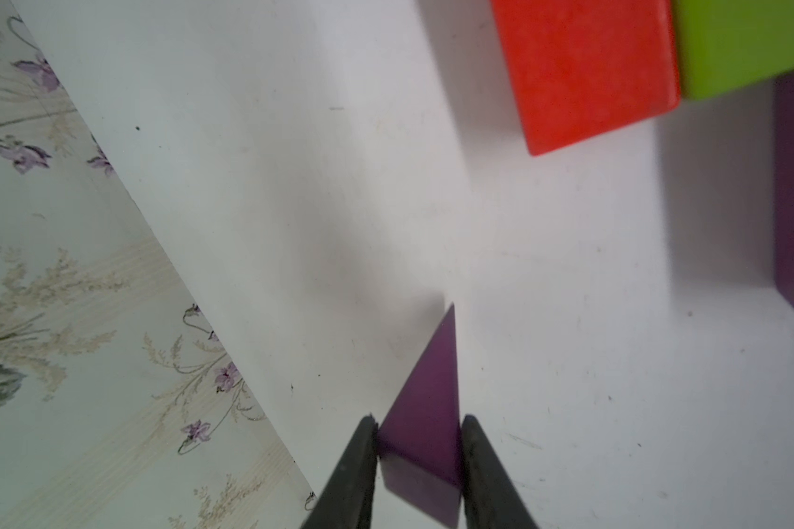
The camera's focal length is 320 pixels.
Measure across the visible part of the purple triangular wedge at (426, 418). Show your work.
Actual size ≈ 2.1 cm
Edge pixels: (383, 421), (458, 417)
Apparent size = sqrt((458 - 383)^2 + (421 - 417)^2) = 75 px
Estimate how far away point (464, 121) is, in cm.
10.3
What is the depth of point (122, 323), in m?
0.225
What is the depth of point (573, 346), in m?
0.125
